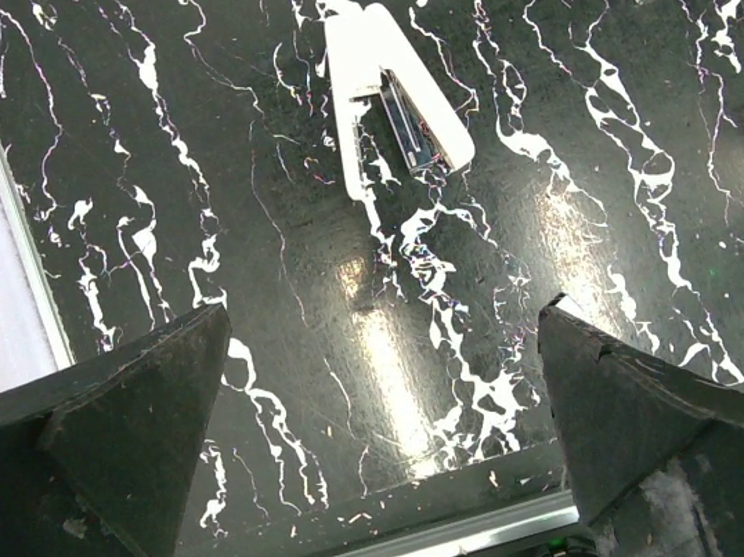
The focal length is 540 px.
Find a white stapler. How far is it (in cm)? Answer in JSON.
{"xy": [374, 60], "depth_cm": 30.1}
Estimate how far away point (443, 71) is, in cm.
32.5
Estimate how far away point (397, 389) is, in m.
0.334
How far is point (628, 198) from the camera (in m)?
0.319
